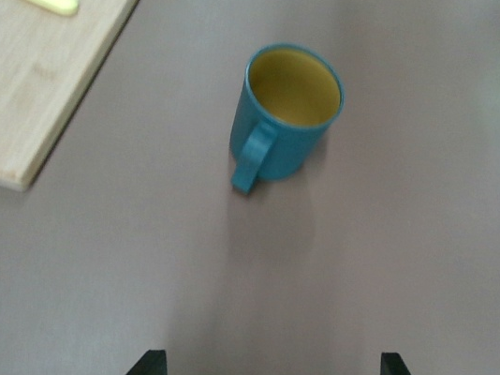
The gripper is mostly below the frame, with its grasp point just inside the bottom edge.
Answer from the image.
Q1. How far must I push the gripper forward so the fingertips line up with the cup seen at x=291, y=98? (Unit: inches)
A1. Approx. 7.2 in.

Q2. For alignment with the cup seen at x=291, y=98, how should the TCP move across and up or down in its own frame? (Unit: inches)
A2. Move 0.2 in right and 6.3 in up.

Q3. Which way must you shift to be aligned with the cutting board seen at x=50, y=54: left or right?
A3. My answer: left.

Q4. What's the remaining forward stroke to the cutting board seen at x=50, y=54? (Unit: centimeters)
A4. That'd be 16.2 cm.

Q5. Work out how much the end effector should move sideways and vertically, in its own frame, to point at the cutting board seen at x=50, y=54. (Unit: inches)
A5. Move 8.0 in left and 7.6 in up.

